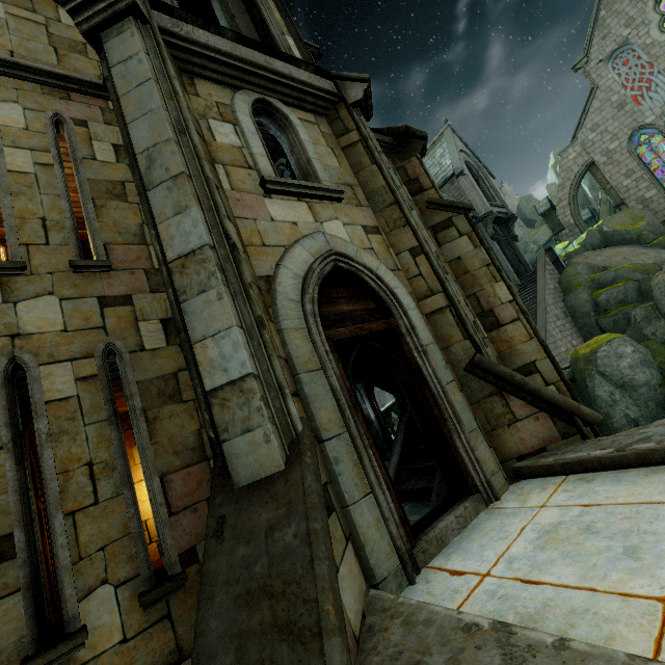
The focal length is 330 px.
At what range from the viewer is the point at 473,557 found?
132 inches

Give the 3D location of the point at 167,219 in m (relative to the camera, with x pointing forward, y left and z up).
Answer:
(3.44, 1.70, 1.17)

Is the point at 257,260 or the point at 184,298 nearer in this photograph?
the point at 184,298

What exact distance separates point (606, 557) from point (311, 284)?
383 cm

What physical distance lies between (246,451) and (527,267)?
29862 mm

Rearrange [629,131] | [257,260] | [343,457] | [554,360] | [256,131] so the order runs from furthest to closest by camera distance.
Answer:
[629,131] > [554,360] > [256,131] > [257,260] > [343,457]

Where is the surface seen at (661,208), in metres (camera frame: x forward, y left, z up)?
(24.12, -23.86, 9.01)

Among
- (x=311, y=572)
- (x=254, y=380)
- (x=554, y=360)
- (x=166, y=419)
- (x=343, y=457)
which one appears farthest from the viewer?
(x=554, y=360)

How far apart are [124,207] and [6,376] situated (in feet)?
10.2

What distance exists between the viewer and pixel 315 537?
225cm

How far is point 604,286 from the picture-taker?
2003 centimetres

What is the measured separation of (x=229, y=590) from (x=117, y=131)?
745 cm

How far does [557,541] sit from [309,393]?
2.69 meters

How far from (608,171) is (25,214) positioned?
116 feet

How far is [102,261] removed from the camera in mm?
4855

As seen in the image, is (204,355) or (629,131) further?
(629,131)

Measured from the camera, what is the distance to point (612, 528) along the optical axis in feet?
9.50

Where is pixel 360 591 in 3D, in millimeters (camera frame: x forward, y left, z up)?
(2803, -232, -2185)

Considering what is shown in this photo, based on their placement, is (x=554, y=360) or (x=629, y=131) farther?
(x=629, y=131)

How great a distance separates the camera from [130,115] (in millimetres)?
3832

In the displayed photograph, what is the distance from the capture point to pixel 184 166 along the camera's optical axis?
3580mm

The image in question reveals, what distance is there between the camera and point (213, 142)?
4668mm

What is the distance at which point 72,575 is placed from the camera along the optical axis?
3426mm
